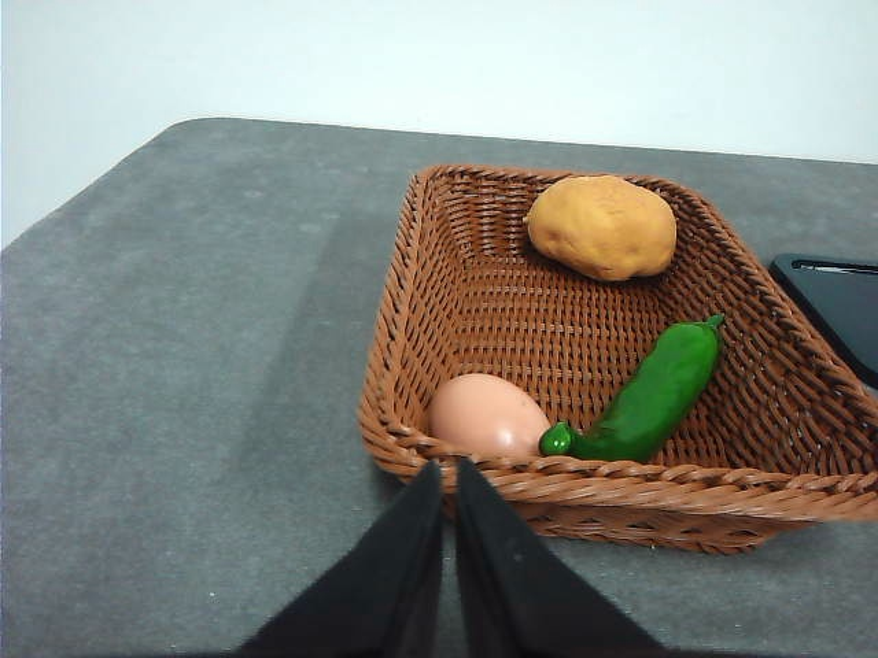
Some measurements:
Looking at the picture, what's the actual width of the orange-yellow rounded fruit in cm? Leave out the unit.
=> 6.4
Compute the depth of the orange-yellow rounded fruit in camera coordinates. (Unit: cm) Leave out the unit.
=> 37.5
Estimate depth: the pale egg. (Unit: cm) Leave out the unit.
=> 24.4
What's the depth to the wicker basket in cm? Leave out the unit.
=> 30.7
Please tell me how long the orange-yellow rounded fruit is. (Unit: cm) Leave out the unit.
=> 9.2
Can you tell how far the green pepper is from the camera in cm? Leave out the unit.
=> 27.2
